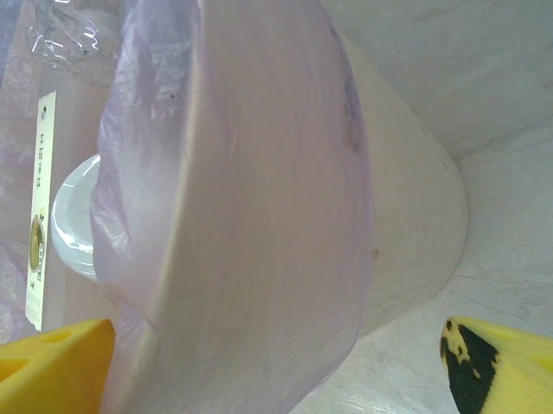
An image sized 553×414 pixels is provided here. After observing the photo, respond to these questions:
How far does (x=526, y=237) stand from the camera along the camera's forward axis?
0.876 ft

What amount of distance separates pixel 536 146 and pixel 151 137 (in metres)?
0.31

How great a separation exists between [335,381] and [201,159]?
1.203 ft

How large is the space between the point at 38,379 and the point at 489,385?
9.3cm

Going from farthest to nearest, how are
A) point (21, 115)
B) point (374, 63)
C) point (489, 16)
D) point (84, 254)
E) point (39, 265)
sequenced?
point (374, 63), point (489, 16), point (21, 115), point (39, 265), point (84, 254)

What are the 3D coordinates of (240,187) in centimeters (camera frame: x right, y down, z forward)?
(-0.7, -0.5, 7.9)

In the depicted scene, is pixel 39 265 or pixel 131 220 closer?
pixel 131 220

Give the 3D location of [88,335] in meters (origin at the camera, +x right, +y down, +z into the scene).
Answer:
(-0.044, 0.031, 0.081)

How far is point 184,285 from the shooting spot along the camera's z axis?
0.07 metres

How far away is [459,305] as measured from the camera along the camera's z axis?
0.29 metres

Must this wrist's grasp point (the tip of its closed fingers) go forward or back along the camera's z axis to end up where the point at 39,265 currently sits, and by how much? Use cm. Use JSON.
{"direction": "forward", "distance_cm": 8.0}

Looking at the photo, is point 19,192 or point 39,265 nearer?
point 39,265

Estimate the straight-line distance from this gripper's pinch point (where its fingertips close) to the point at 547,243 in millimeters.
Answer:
267

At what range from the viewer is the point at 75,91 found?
0.18 metres

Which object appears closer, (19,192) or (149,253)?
(149,253)

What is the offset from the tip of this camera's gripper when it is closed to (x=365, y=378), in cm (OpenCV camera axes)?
(9.3, 13.9, 25.1)

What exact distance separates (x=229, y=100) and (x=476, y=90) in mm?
311

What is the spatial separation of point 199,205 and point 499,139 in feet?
1.01

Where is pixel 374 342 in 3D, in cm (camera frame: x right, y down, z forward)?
(10.3, 13.6, 34.2)

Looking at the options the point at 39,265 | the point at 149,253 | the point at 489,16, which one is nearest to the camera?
the point at 149,253

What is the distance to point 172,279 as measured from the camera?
0.07 m

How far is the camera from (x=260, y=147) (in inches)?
3.26

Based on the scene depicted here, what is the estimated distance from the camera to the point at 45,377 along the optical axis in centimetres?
6.6

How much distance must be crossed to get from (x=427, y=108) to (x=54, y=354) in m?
0.35

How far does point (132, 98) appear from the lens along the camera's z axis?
7.0 cm

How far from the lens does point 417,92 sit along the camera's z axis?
13.36 inches

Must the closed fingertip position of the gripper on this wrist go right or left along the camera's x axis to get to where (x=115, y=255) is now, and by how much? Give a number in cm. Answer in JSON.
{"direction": "left", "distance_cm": 3.3}
